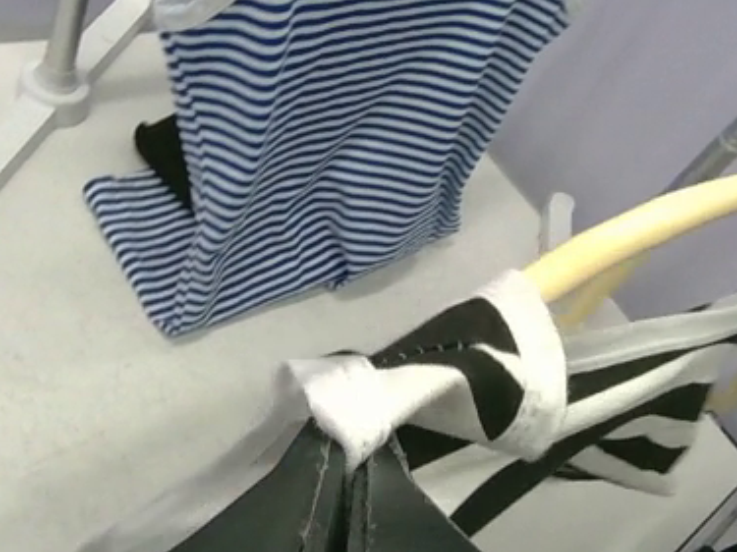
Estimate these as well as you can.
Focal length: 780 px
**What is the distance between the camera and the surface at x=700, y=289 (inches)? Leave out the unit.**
33.0

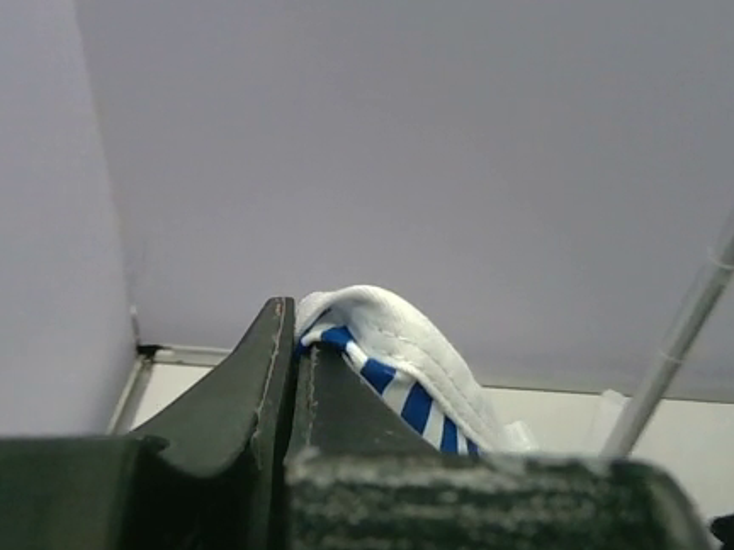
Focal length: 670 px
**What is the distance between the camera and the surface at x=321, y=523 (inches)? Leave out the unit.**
1.3

